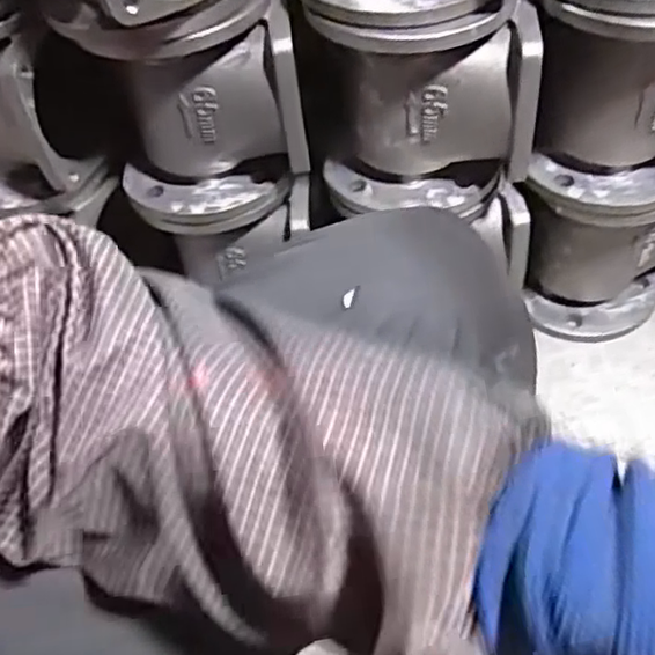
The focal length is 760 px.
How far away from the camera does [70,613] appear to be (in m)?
0.29

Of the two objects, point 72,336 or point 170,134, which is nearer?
point 72,336

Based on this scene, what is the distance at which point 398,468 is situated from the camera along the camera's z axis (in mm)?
190

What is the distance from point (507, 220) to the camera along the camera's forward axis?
0.73 m

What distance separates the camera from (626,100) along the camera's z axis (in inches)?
24.63

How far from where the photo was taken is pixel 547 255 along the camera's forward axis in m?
0.81

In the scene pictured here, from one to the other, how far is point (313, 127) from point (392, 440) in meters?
0.78

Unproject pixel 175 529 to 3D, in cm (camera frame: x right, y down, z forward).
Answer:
(-4.5, 6.0, 23.6)

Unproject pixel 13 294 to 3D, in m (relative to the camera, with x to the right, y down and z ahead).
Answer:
(-0.096, -0.011, 0.235)

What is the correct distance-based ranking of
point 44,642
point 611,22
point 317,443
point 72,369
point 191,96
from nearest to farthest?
point 317,443, point 72,369, point 44,642, point 611,22, point 191,96

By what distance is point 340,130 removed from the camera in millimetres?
908

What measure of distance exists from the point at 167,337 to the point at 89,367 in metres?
0.03

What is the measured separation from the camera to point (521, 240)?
73.7 cm

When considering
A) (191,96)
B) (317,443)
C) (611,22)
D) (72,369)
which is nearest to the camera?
(317,443)

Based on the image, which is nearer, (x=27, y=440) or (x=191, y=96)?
(x=27, y=440)

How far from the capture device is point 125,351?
241 mm

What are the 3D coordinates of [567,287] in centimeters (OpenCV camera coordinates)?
(26.6, -4.5, 83.3)

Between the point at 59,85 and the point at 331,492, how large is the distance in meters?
0.62

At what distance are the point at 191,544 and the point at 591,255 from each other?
2.156 ft

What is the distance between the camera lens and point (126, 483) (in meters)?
0.24

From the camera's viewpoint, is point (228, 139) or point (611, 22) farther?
point (228, 139)

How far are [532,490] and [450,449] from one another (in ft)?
0.08

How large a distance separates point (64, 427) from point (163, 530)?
0.141ft
